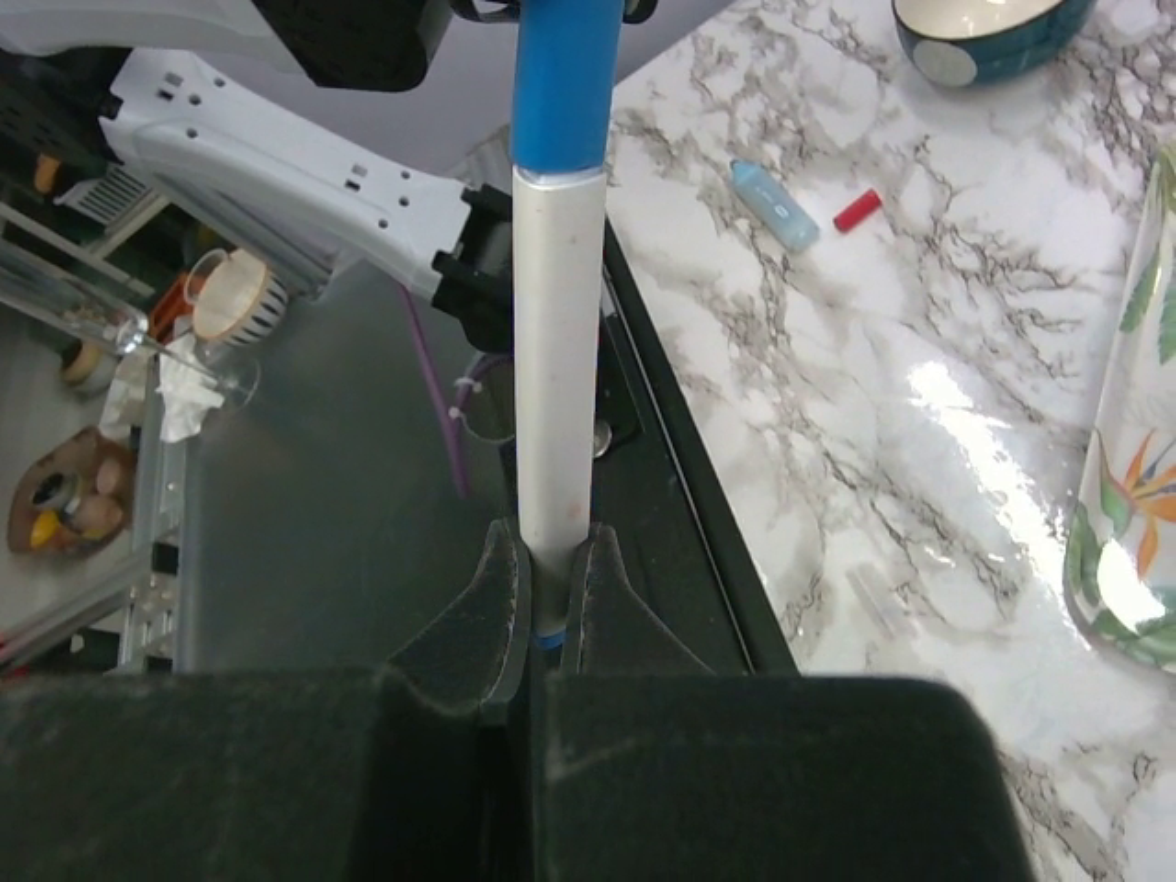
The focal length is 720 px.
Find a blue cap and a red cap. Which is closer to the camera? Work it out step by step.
Blue cap: pixel (561, 83), depth ~ 8.1 cm
Red cap: pixel (857, 208), depth ~ 47.4 cm
Compare the depths: 8.1 < 47.4
Answer: blue cap
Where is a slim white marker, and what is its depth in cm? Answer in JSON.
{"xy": [555, 350], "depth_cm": 10.3}
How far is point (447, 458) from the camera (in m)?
0.58
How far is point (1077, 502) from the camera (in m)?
0.34
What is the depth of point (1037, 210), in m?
0.42
